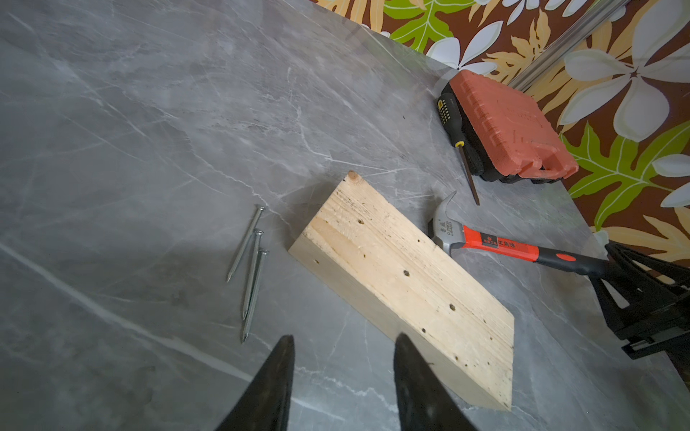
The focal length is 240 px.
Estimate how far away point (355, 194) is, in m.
0.202
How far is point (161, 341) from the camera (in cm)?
14.0
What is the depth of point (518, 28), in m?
0.555
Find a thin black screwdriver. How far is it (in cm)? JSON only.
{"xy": [459, 143], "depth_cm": 38.9}
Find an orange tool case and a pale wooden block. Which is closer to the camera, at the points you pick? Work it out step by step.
Orange tool case: at (511, 126), depth ~ 39.9 cm
Pale wooden block: at (406, 284), depth ~ 18.7 cm
Compare the depths: 18.7 < 39.9
Answer: pale wooden block
